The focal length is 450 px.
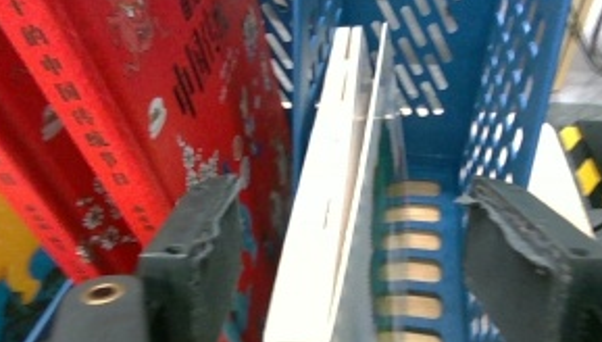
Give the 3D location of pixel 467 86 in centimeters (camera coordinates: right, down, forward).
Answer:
(10.4, -5.2, 27.9)

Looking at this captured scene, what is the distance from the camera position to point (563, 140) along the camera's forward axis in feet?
4.25

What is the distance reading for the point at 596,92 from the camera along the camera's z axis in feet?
4.73

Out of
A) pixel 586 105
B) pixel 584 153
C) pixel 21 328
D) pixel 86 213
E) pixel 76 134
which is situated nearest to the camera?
pixel 76 134

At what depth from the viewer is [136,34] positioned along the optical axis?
0.358ft

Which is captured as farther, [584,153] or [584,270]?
[584,153]

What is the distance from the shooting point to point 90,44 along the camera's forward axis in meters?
0.09

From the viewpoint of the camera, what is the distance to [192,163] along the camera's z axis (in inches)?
5.32

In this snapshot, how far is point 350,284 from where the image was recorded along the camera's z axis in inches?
4.88

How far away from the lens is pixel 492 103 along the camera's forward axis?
0.22 metres

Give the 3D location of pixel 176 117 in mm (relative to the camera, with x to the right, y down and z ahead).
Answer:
(-35, -15, 127)

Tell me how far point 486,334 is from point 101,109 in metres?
0.17

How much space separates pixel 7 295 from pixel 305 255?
0.14 meters

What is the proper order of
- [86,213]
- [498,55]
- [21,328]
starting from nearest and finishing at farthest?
1. [86,213]
2. [21,328]
3. [498,55]

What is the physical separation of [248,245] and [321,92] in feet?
0.23

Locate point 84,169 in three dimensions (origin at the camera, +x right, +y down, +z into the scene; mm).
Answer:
(-61, 0, 129)

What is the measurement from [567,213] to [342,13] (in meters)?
0.20

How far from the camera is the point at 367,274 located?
14.8cm

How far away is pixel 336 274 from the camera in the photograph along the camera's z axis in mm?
119

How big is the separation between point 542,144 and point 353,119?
24.8 centimetres

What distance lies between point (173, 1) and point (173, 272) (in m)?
0.10

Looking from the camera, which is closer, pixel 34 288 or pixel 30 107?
pixel 30 107
